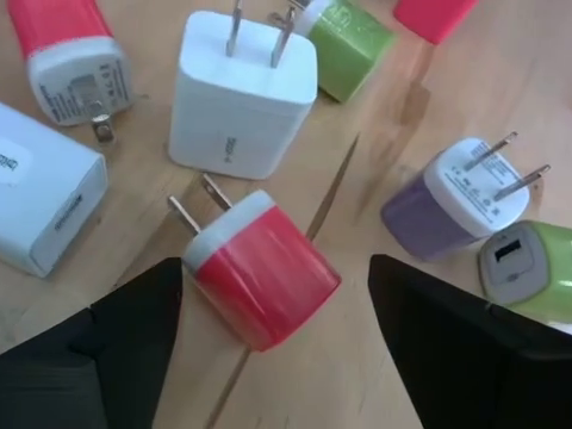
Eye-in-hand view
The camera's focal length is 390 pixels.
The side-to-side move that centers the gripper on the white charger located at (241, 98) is 1.3 centimetres to the left.
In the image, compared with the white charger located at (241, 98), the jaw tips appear lower.
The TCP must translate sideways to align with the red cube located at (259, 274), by 0.8 centimetres to the left.
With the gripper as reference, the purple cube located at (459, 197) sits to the right.
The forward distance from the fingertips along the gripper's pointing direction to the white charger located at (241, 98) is 1.6 centimetres.
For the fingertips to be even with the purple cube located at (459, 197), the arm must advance 1.7 centimetres.
